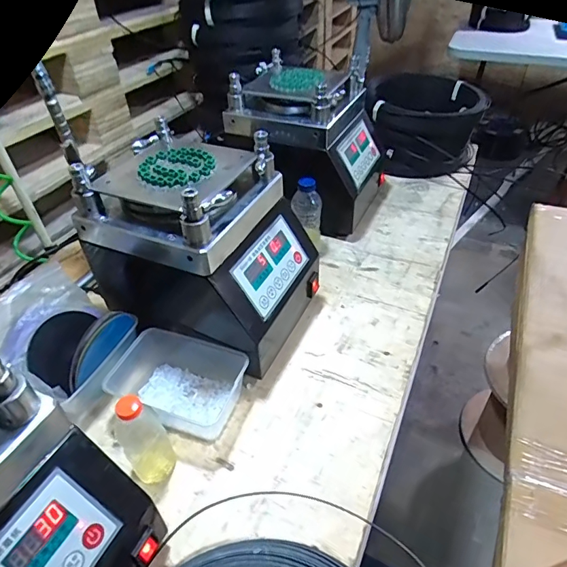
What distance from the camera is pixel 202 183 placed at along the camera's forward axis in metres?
0.580

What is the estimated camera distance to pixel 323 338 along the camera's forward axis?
2.378 ft

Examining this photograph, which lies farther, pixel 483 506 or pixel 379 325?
pixel 483 506

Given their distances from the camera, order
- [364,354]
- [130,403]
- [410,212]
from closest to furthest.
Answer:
[130,403] → [364,354] → [410,212]

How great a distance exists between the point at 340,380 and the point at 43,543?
1.375 feet

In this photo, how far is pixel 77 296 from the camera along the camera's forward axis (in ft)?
2.194

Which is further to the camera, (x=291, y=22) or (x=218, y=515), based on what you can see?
(x=291, y=22)

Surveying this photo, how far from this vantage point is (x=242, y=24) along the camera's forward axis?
1002 mm

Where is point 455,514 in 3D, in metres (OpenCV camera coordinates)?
(0.505, 0.681, 1.292)

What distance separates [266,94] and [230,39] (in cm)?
33.4

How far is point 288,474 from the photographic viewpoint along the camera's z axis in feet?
1.818

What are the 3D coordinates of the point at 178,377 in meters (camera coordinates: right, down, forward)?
(-0.158, 0.141, 0.660)

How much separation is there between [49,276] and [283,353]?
0.367 m

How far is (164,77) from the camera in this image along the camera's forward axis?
1.234m

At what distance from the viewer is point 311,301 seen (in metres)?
0.773

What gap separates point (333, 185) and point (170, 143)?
1.067 feet

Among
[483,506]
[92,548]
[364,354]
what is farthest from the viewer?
[483,506]

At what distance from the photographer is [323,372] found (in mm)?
673

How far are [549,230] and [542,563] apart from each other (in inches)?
32.64

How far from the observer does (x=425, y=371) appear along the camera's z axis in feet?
5.512

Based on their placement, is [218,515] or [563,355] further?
[563,355]

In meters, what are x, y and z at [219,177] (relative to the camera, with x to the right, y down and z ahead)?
(-0.087, -0.145, 0.599)

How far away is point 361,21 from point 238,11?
1.041 metres
